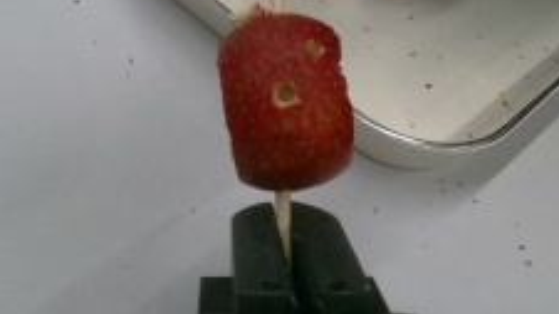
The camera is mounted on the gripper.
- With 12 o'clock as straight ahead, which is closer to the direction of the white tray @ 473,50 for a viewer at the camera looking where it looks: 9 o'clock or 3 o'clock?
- 3 o'clock.
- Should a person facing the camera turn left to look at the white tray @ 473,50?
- Yes.
